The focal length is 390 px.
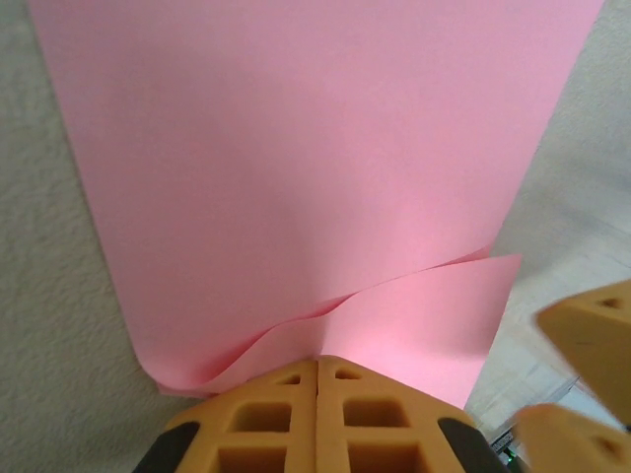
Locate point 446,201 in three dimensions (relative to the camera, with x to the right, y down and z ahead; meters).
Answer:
(0.032, -0.008, 0.091)

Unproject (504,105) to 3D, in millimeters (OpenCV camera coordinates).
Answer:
(43, -29, 85)

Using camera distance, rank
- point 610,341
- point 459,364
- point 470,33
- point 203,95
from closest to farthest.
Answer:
point 203,95
point 470,33
point 610,341
point 459,364

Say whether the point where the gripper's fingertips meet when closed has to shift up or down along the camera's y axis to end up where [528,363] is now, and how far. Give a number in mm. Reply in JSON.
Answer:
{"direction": "down", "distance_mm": 58}

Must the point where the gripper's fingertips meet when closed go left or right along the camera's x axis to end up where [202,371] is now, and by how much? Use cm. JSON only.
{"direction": "left", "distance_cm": 2.1}

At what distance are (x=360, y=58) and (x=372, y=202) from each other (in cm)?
2.8

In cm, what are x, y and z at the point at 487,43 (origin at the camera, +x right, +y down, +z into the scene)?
(3.3, -3.6, 7.1)

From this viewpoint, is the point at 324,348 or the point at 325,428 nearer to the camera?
the point at 325,428

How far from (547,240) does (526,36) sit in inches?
3.96

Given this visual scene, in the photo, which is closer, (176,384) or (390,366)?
(176,384)

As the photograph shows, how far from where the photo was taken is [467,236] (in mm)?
107

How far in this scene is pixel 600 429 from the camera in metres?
0.092

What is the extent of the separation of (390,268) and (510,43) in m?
0.053

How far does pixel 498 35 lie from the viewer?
71mm

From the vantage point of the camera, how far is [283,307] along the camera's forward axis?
0.249 feet

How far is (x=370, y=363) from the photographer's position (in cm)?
10.9

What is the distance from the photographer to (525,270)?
0.154 meters

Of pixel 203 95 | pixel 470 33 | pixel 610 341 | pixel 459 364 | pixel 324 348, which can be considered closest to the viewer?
pixel 203 95

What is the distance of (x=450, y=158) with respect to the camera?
83 millimetres

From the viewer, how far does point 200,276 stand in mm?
60

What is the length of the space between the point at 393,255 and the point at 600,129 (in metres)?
0.092

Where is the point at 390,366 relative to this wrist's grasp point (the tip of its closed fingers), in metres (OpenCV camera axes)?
(0.024, 0.006, 0.025)

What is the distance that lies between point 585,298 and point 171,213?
0.125 meters

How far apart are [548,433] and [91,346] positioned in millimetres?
106

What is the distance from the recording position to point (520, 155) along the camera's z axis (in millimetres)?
101

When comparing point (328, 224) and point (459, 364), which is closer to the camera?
point (328, 224)

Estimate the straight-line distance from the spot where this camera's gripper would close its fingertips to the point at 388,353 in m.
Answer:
0.029
